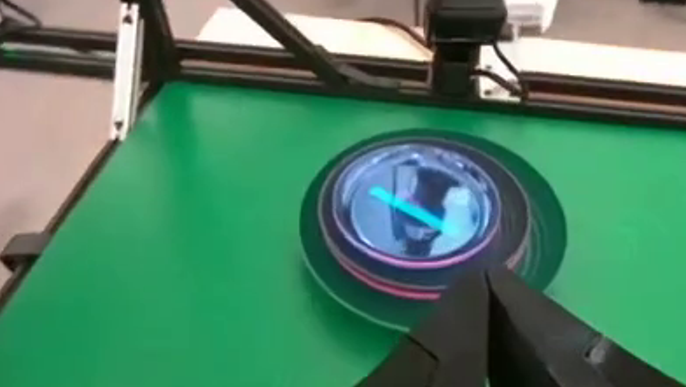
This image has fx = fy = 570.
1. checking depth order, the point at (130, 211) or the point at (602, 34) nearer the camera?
I'd say the point at (130, 211).
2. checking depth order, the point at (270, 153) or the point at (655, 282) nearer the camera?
I'd say the point at (655, 282).
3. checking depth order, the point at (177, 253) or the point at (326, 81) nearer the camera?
I'd say the point at (177, 253).
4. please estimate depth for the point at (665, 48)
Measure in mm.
Estimated at 2159 millimetres.
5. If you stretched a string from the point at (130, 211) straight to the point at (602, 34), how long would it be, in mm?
Looks like 2206 millimetres.
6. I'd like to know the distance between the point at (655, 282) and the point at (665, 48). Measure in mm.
That's roughly 2071 millimetres.
